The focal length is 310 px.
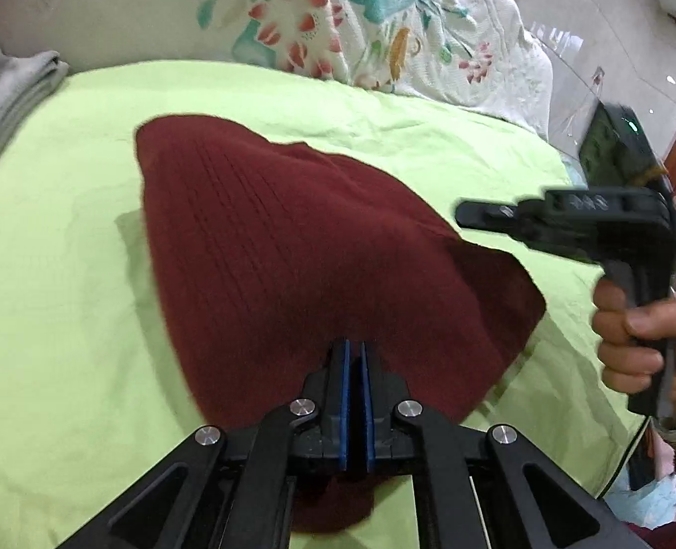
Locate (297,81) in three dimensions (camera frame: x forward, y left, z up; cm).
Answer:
(44.3, 7.2, 32.5)

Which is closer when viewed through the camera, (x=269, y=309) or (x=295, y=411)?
(x=295, y=411)

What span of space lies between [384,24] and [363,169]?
16.77 inches

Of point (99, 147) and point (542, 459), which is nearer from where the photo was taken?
point (542, 459)

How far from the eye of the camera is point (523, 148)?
627mm

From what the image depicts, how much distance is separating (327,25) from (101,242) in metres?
0.496

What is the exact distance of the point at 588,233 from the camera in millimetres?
125

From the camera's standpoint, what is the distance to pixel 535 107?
0.720 meters

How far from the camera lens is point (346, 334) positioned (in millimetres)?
129

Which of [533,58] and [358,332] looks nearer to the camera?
[358,332]

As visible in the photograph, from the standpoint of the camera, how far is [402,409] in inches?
2.91

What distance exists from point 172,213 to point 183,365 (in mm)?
73

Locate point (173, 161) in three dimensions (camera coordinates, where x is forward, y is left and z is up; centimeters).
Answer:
(14.6, 9.2, 6.2)

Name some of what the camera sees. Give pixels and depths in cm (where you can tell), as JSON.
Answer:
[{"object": "floral quilt", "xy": [383, 20], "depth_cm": 44.0}, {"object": "dark red knit sweater", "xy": [279, 253], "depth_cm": 13.0}, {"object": "lime-green bed cover", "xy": [85, 243]}]

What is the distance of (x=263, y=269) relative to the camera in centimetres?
12.5

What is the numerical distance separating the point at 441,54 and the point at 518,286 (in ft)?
2.006

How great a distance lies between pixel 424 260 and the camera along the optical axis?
171 millimetres

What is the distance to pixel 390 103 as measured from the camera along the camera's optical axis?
50.6 cm
